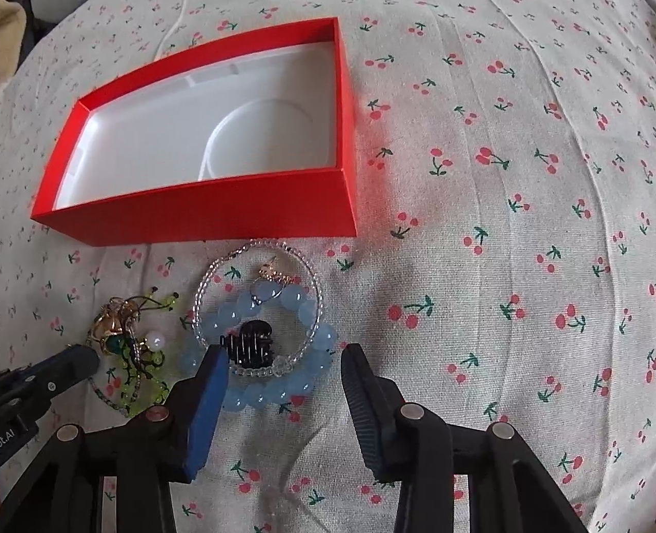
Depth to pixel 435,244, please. Approximately 13 cm.
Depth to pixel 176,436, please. Approximately 6 cm.
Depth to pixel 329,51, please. Approximately 12 cm.
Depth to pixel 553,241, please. Approximately 12 cm.
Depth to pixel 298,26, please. Approximately 12 cm.
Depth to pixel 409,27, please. Approximately 16 cm.
